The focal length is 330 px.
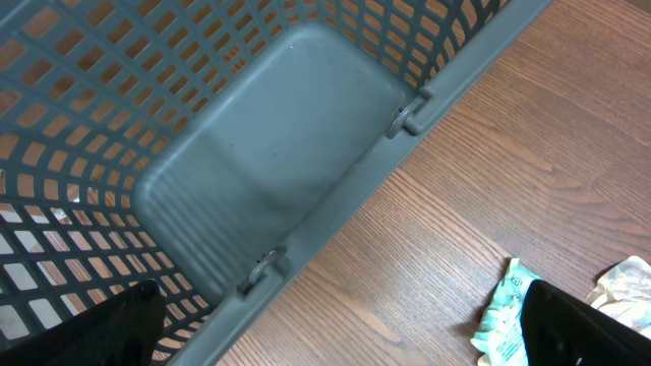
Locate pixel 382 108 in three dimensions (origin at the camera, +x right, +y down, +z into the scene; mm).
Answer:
(72, -98, 429)

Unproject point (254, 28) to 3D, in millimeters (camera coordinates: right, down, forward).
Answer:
(-92, -197, 418)

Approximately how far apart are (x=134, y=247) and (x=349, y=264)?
24.8cm

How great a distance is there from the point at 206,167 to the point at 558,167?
450mm

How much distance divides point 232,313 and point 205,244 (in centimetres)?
29.6

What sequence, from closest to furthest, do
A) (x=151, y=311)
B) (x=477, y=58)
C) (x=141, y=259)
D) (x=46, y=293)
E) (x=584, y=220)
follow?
(x=151, y=311)
(x=477, y=58)
(x=46, y=293)
(x=141, y=259)
(x=584, y=220)

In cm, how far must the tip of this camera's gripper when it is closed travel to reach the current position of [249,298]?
6.3

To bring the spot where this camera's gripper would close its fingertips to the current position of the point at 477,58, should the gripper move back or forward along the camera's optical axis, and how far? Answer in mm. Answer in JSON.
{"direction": "forward", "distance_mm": 57}

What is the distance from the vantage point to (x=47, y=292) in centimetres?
23.8

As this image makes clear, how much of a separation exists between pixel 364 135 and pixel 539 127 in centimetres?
22.6

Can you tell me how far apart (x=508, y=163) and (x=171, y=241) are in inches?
17.34

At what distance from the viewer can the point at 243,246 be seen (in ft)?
1.351

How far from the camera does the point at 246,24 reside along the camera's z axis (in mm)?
401

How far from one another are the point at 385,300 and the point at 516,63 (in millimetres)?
360

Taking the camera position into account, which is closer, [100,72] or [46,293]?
[46,293]

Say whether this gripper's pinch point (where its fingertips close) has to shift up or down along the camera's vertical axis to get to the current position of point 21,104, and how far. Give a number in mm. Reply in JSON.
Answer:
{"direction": "up", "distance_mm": 101}

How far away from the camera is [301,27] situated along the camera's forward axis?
457mm

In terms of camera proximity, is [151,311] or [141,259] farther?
[141,259]

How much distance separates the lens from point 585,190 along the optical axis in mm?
398

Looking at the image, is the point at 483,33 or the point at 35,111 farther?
the point at 35,111

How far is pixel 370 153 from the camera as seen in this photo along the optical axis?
0.154m

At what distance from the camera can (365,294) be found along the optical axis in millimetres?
404

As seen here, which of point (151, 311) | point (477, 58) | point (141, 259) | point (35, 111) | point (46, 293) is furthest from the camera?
point (141, 259)

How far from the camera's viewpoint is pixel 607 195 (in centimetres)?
39.4

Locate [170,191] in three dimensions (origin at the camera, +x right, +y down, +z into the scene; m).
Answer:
(-0.208, 0.010, 0.436)

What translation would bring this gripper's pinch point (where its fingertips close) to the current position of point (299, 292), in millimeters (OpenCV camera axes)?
(-34, 102, 319)

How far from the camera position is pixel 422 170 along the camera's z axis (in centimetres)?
42.7
